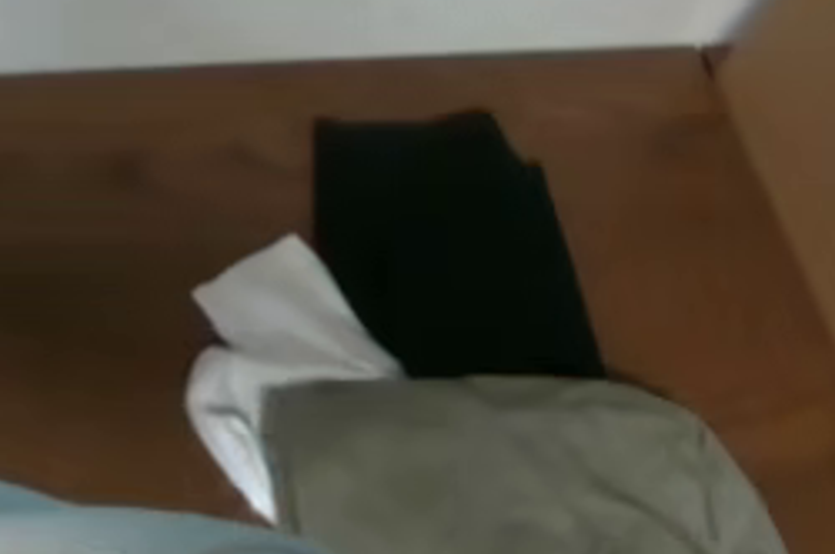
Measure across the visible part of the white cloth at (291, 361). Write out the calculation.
True span ~ 11.7 cm
Endpoints: (198, 432), (353, 315)
Apparent span = sqrt((353 - 198)**2 + (432 - 315)**2) = 194 px
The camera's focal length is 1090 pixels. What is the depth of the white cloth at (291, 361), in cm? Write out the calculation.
Distance from the camera = focal length * true span / apparent span = 1090 * 11.7 / 194 = 65.7 cm
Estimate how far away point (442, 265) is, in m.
0.686
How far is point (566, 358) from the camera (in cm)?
66.8
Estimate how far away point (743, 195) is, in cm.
78.7
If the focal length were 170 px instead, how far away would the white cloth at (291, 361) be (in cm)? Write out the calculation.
Distance from the camera = focal length * true span / apparent span = 170 * 11.7 / 194 = 10.3 cm
